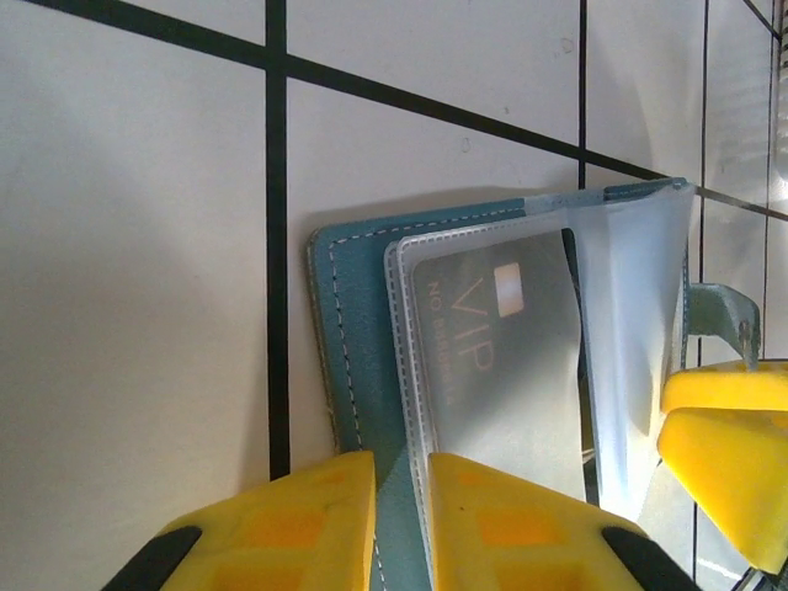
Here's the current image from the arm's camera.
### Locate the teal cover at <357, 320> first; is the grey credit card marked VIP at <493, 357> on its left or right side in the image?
Right

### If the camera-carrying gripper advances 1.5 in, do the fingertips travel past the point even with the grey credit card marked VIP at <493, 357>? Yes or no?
Yes

